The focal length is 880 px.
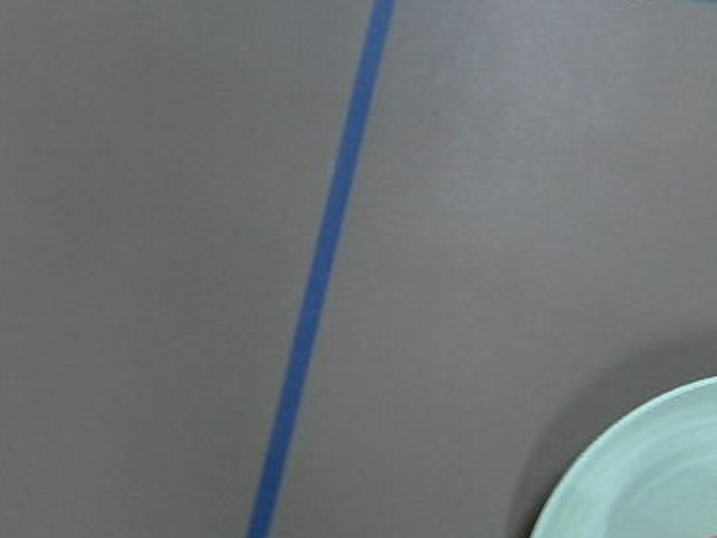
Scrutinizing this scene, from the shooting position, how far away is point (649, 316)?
427mm

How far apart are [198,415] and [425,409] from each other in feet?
0.357

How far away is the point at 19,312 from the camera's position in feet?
1.389

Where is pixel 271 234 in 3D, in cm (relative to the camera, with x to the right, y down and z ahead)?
(-4.3, -1.7, 43.1)

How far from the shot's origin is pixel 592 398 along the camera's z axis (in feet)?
1.379

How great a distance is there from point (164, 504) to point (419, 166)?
205 mm

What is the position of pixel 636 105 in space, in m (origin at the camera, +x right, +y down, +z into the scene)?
(0.138, -0.081, 0.441)

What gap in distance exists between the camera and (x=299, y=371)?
16.60 inches

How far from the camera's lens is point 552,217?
0.433 metres

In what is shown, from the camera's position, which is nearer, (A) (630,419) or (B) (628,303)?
(A) (630,419)

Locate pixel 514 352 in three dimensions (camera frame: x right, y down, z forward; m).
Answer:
(0.076, 0.041, 0.423)

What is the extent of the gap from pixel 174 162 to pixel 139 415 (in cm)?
12.4

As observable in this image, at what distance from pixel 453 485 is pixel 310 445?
0.071m

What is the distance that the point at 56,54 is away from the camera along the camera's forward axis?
0.441 metres

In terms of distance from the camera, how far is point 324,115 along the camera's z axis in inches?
17.29

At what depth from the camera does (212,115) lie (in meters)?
0.438

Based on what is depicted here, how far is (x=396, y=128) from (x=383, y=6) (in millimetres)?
62

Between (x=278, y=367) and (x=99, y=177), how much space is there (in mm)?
128

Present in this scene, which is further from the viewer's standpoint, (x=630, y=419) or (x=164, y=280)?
(x=164, y=280)

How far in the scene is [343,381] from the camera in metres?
0.421

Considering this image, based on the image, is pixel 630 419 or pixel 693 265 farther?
pixel 693 265
